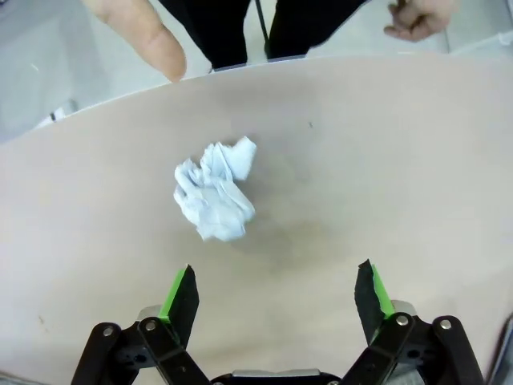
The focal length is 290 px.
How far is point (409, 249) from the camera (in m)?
0.208
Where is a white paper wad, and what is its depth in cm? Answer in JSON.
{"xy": [213, 193], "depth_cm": 16.6}
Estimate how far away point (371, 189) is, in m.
0.199
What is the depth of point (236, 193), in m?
0.166
